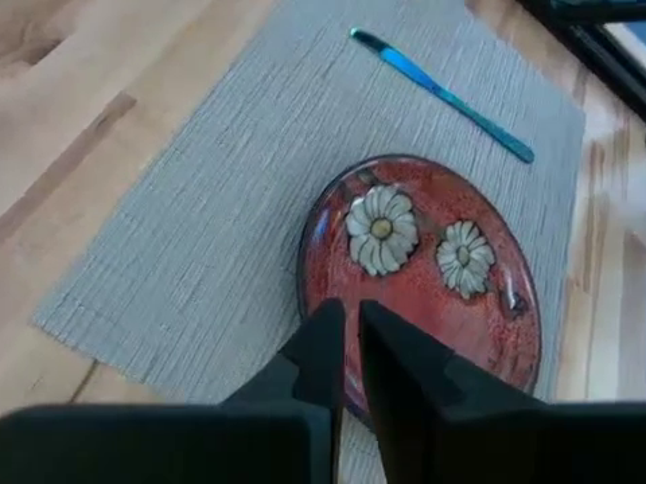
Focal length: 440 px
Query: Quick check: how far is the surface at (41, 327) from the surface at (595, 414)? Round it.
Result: Around 25 cm.
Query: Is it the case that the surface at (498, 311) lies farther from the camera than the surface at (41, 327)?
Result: Yes.
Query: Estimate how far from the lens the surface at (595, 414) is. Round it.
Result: Around 4 cm.
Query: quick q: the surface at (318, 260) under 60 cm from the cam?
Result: Yes.
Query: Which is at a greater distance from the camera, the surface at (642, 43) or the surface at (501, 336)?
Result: The surface at (642, 43).
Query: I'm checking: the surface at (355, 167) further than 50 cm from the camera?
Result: No.
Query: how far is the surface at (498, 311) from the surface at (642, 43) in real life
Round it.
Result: Around 57 cm.
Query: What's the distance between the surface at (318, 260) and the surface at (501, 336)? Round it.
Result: Around 17 cm.
